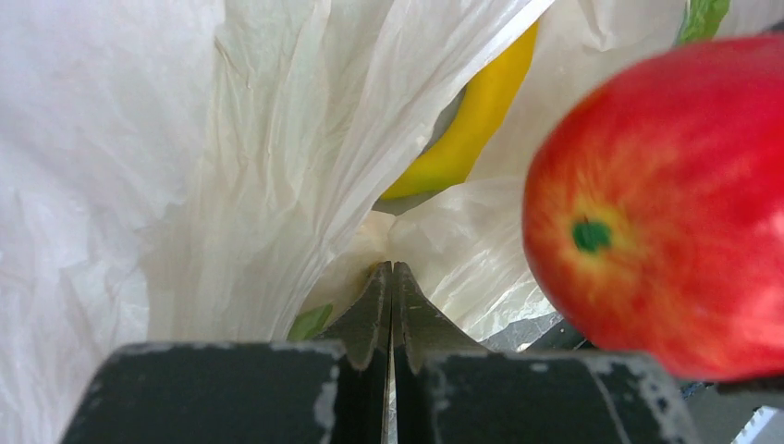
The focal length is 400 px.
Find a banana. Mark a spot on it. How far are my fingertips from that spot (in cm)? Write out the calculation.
Where the fingertips would meet: at (393, 273), depth ≈ 14.9 cm
Banana: at (439, 170), depth ≈ 17.5 cm
Forward = object depth - fingertip depth = 17.5 - 14.9 = 2.6 cm
Right of the fingertips ≈ 2.0 cm
Down from the fingertips ≈ -4.1 cm
Total distance = √(forward² + right² + down²) = √(2.6² + 2.0² + (-4.1)²) = 5.3 cm
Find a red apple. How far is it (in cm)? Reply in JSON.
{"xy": [655, 198], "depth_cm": 7.4}
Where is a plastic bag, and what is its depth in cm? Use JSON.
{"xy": [216, 124], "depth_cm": 15.5}
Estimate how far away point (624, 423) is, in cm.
3.0
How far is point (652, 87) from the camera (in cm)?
7.8
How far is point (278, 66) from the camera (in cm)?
15.3
